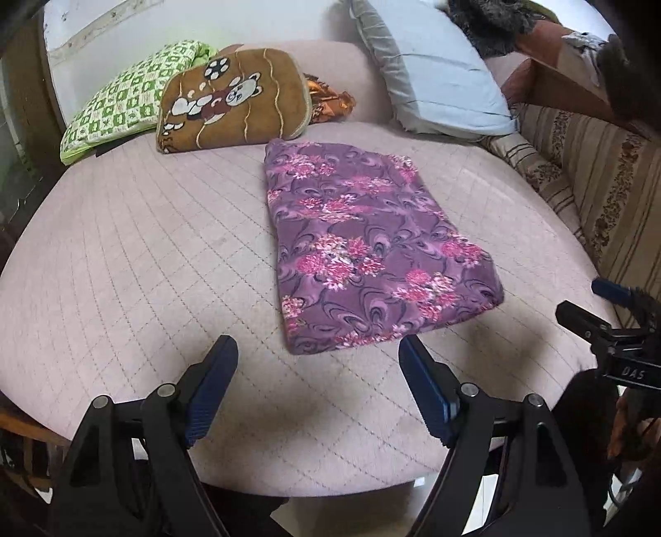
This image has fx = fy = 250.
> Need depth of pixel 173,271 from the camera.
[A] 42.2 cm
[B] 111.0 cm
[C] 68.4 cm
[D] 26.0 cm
D
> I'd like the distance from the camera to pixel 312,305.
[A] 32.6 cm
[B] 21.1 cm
B
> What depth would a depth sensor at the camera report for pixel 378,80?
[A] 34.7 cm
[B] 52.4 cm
B
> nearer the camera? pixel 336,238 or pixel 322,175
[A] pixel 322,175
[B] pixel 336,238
B
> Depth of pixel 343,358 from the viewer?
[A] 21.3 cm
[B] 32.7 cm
A
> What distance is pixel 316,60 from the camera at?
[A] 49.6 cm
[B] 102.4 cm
A
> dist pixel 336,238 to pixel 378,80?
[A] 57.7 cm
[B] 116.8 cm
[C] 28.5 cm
A
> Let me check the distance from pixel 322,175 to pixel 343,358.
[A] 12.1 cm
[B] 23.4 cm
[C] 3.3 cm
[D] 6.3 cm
B
